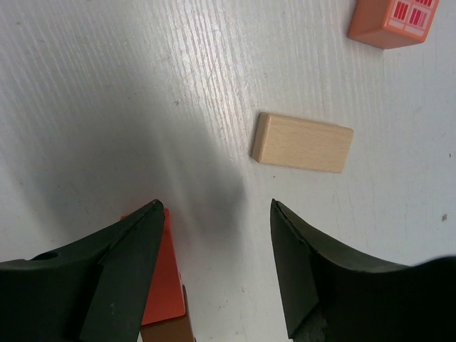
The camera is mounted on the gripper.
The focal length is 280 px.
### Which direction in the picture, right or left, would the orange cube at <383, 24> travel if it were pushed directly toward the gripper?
Left.

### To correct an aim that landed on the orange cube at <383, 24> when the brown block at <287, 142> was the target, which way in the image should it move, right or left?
Left.

